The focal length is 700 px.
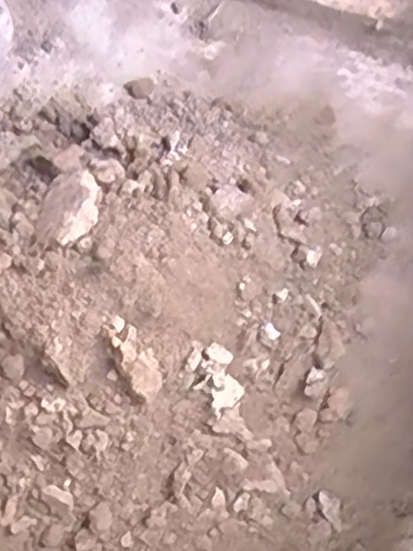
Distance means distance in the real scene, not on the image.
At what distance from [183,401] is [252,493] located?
8.6cm

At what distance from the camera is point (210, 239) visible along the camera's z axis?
489 millimetres

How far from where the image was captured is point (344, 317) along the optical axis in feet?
1.796

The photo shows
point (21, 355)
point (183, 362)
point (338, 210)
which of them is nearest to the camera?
point (21, 355)

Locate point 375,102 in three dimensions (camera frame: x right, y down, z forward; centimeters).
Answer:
(14.4, -14.7, 61.1)

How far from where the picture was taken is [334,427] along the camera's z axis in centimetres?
52.4

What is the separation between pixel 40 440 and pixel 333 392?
21.6 centimetres

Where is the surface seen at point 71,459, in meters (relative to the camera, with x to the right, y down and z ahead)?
(-0.091, 0.123, 0.466)

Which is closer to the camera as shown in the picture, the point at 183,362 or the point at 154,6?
the point at 183,362

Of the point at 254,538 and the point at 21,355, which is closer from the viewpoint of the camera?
the point at 21,355

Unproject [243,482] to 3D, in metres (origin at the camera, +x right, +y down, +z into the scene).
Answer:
(0.027, 0.148, 0.499)

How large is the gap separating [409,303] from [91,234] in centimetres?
25.7

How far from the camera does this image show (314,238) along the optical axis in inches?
21.29

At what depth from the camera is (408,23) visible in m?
0.597

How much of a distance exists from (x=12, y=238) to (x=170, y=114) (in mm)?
190

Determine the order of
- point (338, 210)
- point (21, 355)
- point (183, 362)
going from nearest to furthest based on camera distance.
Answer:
1. point (21, 355)
2. point (183, 362)
3. point (338, 210)

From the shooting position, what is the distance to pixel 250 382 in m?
0.513

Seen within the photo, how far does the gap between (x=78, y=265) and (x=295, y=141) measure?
0.764 feet

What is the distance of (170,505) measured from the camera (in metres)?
0.492

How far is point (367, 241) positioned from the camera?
1.852 feet

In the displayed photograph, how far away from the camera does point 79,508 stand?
0.486 meters

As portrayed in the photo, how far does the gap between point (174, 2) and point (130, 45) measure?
0.059 m

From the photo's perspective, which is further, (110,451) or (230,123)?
(230,123)
